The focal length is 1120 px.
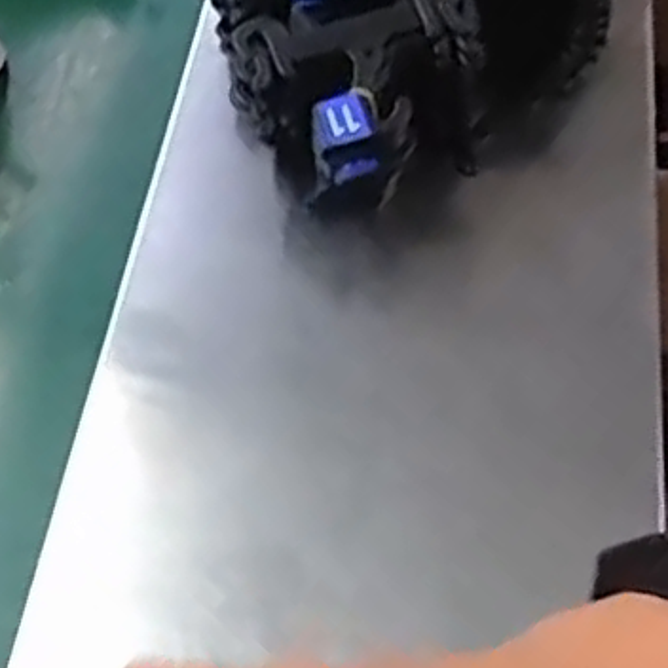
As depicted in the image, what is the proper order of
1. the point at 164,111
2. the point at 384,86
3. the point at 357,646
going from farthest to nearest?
the point at 164,111, the point at 384,86, the point at 357,646

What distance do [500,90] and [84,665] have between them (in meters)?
0.34

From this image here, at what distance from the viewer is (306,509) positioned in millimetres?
449

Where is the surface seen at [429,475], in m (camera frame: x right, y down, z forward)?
(0.040, 0.059, 0.470)

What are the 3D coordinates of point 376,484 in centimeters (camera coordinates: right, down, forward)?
(1.8, 6.2, 46.1)

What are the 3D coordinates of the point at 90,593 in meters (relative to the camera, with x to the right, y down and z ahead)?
(-0.095, 0.101, 0.424)

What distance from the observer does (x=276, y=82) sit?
0.51 metres

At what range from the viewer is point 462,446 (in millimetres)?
483

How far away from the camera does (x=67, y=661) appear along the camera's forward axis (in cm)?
40.6

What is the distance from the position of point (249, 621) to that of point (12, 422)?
15.1cm

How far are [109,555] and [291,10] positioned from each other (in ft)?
0.92

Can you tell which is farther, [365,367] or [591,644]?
[365,367]

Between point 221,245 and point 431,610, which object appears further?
point 221,245

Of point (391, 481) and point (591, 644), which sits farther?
point (391, 481)

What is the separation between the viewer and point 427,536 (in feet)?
1.47

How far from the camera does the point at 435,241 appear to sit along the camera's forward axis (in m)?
0.55

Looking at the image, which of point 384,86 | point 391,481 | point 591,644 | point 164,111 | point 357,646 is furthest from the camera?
point 164,111

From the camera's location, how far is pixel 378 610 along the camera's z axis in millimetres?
423

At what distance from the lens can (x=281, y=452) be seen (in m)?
0.47

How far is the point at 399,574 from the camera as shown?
17.06 inches

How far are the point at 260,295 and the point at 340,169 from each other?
0.217 feet

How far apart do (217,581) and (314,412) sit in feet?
0.30

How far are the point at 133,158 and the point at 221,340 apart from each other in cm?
13.5
